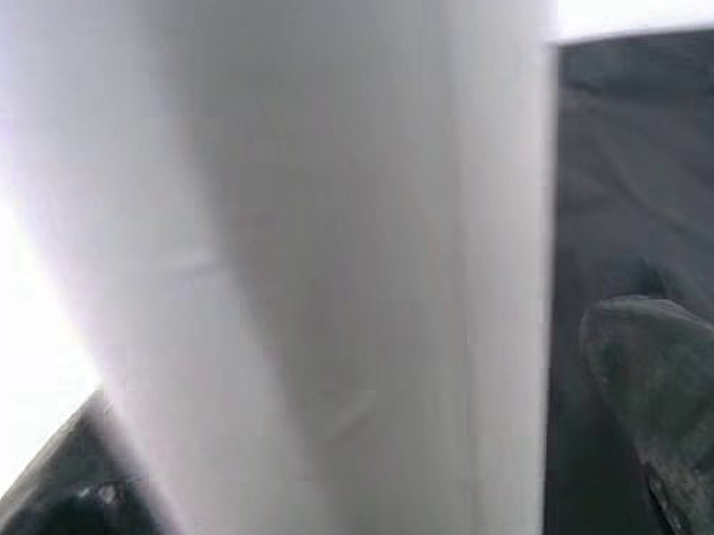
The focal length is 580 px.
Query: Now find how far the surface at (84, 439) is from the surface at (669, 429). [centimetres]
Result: 7.1 cm or so.
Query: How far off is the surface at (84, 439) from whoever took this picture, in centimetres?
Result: About 6.8 cm from the camera.
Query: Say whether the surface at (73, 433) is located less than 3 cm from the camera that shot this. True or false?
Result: False
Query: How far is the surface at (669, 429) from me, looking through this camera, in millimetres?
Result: Roughly 70 mm from the viewpoint.
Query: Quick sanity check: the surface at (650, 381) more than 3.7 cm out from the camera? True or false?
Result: True
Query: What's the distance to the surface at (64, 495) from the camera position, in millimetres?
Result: Estimated at 61 mm.
